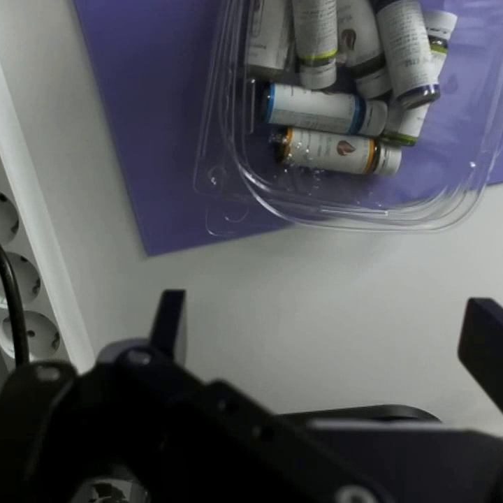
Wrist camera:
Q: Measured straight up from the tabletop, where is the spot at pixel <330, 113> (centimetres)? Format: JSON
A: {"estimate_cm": 2.8}
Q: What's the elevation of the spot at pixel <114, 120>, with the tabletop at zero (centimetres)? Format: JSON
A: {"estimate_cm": 0.0}
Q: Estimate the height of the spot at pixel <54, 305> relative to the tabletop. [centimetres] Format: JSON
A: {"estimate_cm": 4.0}
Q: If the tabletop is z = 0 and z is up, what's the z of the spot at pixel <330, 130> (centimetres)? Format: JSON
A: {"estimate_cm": 2.3}
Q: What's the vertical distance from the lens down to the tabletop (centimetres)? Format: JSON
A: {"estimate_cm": 34.5}
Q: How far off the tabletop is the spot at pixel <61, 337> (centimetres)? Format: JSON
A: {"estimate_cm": 4.4}
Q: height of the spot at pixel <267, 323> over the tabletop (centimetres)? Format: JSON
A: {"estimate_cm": 0.0}
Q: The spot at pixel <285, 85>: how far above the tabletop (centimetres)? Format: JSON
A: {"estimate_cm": 2.2}
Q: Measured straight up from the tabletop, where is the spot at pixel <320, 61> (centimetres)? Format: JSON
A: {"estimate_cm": 3.0}
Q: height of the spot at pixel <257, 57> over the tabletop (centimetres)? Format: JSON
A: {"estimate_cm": 2.5}
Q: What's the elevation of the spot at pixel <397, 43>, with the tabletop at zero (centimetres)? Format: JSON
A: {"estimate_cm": 3.7}
